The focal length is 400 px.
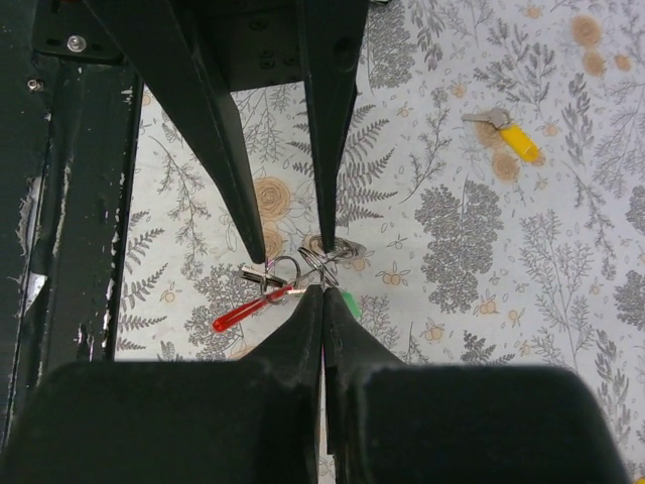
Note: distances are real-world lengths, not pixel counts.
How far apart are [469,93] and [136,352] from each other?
390 millimetres

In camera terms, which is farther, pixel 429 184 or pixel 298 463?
pixel 429 184

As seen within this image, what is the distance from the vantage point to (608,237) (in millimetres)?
399

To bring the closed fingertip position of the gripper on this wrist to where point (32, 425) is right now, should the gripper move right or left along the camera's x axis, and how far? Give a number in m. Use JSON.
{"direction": "left", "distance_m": 0.023}

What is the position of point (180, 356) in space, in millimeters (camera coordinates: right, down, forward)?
(-116, 87, 313)

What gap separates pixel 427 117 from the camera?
38.5 cm

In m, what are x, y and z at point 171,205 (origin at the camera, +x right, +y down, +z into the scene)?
(-0.130, -0.035, 0.331)

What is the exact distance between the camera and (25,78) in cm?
32.2

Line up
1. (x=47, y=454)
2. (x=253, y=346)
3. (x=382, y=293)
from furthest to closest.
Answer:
(x=382, y=293), (x=253, y=346), (x=47, y=454)

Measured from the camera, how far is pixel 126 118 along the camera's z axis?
1.099 ft

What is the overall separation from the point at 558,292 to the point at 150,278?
14.69 inches

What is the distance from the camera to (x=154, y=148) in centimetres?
33.6

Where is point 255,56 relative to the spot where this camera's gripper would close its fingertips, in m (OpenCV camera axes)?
(-0.027, -0.092, 0.003)

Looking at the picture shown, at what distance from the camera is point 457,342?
1.159 feet

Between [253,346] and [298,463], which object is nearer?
[298,463]

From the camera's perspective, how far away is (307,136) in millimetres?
360

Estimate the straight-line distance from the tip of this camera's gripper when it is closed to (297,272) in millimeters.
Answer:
187

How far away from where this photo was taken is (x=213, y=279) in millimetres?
326

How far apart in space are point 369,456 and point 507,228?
0.390 meters

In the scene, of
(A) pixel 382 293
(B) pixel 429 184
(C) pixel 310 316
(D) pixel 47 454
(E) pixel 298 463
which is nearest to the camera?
(D) pixel 47 454

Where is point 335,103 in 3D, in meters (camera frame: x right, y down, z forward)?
(0.003, -0.046, 0.127)

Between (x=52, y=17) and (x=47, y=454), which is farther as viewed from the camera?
(x=52, y=17)

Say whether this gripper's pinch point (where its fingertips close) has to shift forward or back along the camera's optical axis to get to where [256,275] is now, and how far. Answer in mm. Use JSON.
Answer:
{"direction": "forward", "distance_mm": 181}

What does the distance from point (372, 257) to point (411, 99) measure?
0.536 ft

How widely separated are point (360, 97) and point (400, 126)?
0.048 meters

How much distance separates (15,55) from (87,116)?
74 mm

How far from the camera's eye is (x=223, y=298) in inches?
12.80
